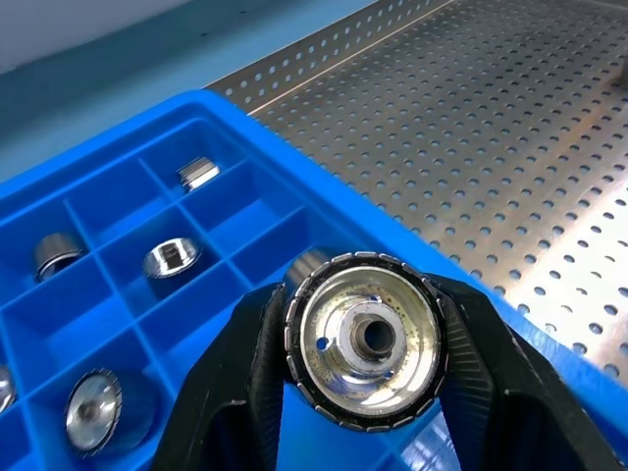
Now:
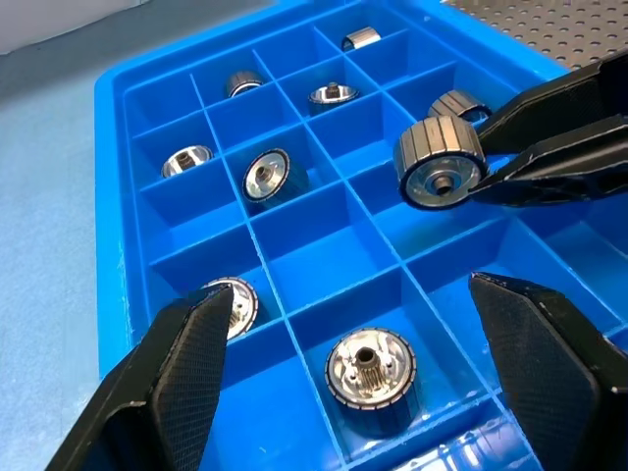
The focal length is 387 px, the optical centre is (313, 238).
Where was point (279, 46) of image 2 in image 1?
[99, 189]
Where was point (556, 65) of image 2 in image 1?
[403, 230]
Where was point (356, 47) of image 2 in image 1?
[192, 188]
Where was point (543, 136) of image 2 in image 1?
hidden
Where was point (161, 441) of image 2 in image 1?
on the gripper
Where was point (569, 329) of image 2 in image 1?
on the gripper
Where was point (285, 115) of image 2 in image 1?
[118, 282]
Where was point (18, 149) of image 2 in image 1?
out of view
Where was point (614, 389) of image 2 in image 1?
on the gripper
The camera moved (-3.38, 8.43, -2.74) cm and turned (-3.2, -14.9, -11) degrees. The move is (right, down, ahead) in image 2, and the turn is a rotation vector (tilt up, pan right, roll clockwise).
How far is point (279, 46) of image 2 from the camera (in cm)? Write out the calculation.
Match in image 1: (99, 189)
Lens distortion: small
With the camera's turn undone = (99, 189) rotated by (3.2, 14.9, 11) degrees = (228, 145)
Disparity in y = 145 − 46 = 99 px
Pixels from centre = 145 − 238 = -93 px
Depth = (focal length × move down − pixels from centre × move ahead) / disparity = (387 × 8.43 − (-93) × (-2.74)) / 99 = (3262.41 − 254.82) / 99 = 3007.59 / 99 = 30.4 cm
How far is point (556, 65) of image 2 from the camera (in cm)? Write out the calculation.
Match in image 1: (403, 230)
Lens distortion: small
With the camera's turn undone = (403, 230) rotated by (3.2, 14.9, 11) degrees = (520, 236)
Disparity in y = 236 − 65 = 171 px
Pixels from centre = 236 − 238 = -2 px
Depth = (focal length × move down − pixels from centre × move ahead) / disparity = (387 × 8.43 − (-2) × (-2.74)) / 171 = (3262.41 − 5.48) / 171 = 3256.93 / 171 = 19.0 cm
